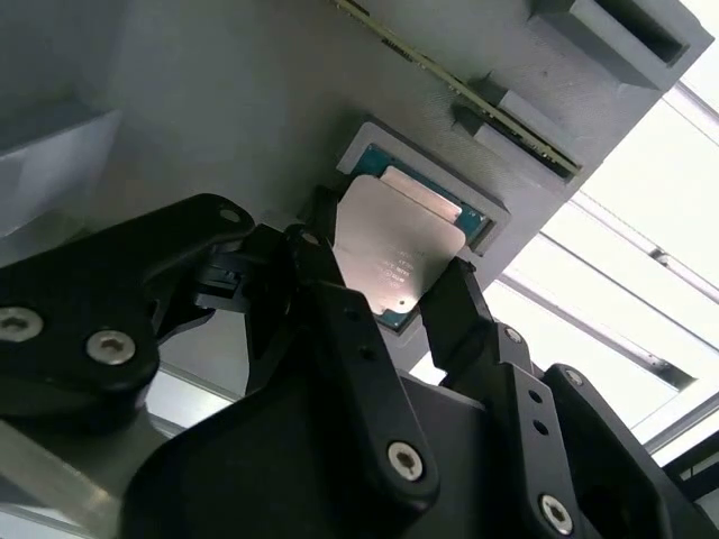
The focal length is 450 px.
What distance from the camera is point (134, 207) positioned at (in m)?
0.16

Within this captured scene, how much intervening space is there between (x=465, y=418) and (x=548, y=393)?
0.90 inches

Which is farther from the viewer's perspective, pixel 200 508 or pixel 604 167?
pixel 604 167

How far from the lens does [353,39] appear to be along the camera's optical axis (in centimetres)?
13.0

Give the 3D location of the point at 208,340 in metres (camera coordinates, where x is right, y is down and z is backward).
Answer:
(-0.063, 0.031, -0.186)

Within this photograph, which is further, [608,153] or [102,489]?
[608,153]

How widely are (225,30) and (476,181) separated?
0.09 meters

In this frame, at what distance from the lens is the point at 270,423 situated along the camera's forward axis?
0.07 m

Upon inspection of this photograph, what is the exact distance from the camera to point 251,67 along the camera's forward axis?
13.5 cm

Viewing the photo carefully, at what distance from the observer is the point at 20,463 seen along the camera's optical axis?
53 millimetres

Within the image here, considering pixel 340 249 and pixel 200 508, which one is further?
pixel 340 249

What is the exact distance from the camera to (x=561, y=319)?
18.6 centimetres

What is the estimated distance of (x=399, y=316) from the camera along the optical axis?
0.535 ft

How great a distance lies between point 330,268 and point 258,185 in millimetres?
63

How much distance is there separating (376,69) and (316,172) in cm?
3.8

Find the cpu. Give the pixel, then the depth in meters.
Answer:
[396, 250], 0.147 meters

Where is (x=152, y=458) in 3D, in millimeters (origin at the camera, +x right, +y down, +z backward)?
(-27, 25, -58)

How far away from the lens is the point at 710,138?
14.9cm
